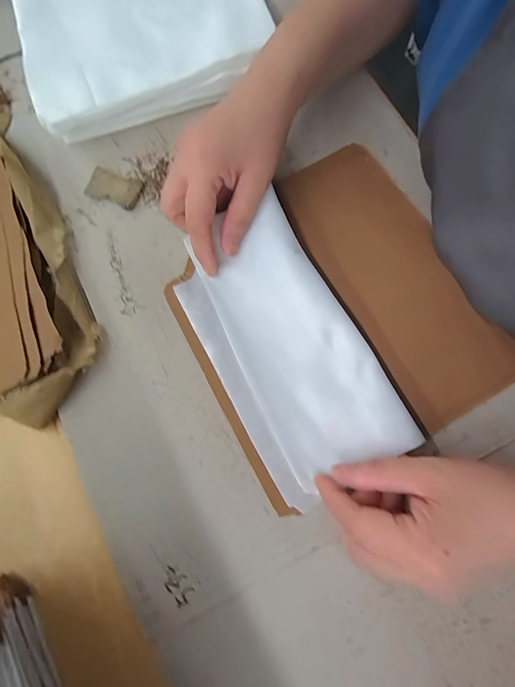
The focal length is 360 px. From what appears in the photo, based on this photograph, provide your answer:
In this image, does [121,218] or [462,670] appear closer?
[462,670]

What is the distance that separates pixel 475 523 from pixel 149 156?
36.8 centimetres

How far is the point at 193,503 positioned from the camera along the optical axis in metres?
0.261

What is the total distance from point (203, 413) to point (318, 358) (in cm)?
9.7

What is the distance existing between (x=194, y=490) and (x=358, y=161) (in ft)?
1.005

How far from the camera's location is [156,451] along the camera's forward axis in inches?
10.64

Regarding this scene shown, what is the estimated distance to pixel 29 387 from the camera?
0.261m

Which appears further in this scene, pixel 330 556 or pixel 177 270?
pixel 177 270

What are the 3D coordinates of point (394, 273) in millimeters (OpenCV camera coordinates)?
(119, -61, 312)

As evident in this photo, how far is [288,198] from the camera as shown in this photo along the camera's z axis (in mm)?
318

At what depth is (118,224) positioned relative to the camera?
12.38 inches

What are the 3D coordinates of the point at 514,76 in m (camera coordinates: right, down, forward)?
(0.135, -0.140, 0.189)

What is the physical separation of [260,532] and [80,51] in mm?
420

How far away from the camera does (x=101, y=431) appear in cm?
27.0

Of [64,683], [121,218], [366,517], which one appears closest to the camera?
[366,517]

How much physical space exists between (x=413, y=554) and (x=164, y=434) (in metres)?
0.180

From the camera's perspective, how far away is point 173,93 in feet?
1.032

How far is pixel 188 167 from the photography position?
25.8cm

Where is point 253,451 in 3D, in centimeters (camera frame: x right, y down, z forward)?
(-0.3, 8.0, 26.7)

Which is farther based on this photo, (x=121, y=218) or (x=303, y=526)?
(x=121, y=218)

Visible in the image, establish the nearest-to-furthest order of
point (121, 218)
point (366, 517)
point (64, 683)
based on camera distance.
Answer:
point (366, 517)
point (64, 683)
point (121, 218)

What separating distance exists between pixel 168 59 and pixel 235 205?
160mm

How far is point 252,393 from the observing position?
27.1cm
